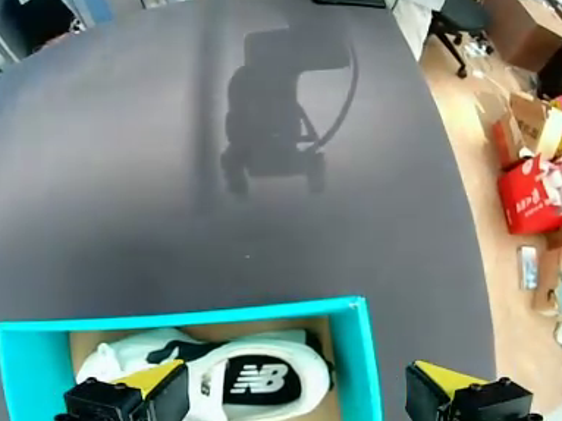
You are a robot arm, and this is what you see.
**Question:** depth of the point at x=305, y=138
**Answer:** The point at x=305, y=138 sits about 0.430 m away.

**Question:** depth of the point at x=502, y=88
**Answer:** The point at x=502, y=88 sits about 1.504 m away.

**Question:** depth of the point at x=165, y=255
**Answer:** The point at x=165, y=255 sits about 0.373 m away.

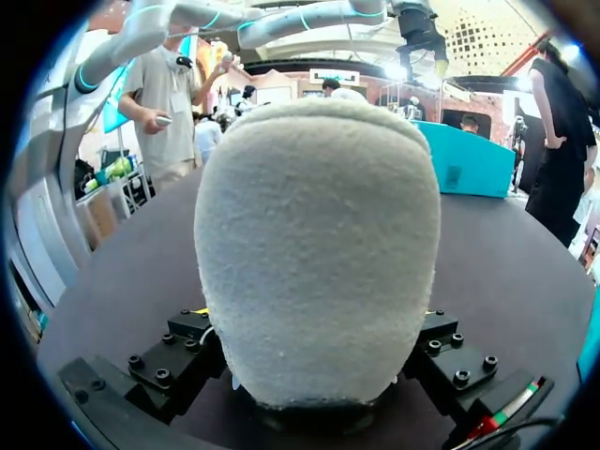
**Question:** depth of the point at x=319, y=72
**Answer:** The point at x=319, y=72 sits about 4.621 m away.

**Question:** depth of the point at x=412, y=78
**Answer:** The point at x=412, y=78 sits about 4.021 m away.

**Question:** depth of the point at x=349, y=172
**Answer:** The point at x=349, y=172 sits about 0.041 m away.

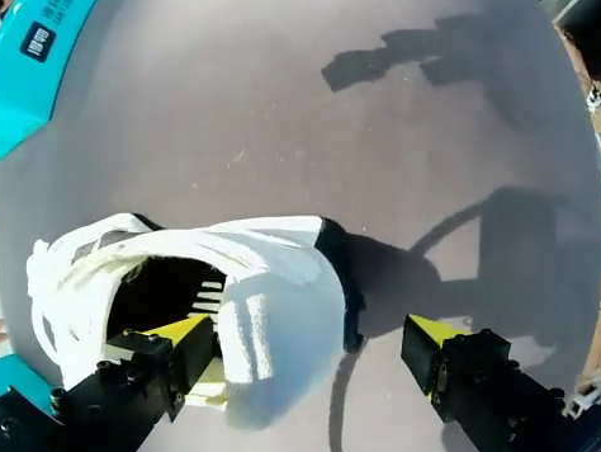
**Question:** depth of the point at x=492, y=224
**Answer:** The point at x=492, y=224 sits about 0.154 m away.

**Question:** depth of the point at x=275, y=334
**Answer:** The point at x=275, y=334 sits about 0.068 m away.

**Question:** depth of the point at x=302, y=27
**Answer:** The point at x=302, y=27 sits about 0.173 m away.

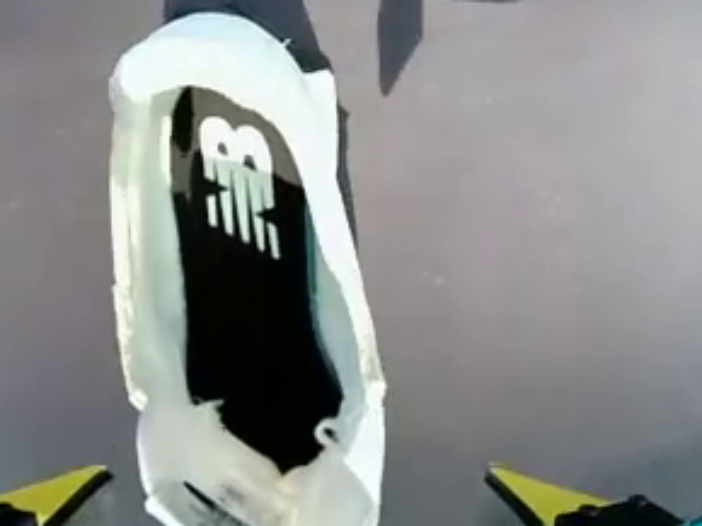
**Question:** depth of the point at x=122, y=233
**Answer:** The point at x=122, y=233 sits about 0.166 m away.

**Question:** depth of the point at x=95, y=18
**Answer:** The point at x=95, y=18 sits about 0.214 m away.

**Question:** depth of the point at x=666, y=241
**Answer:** The point at x=666, y=241 sits about 0.278 m away.

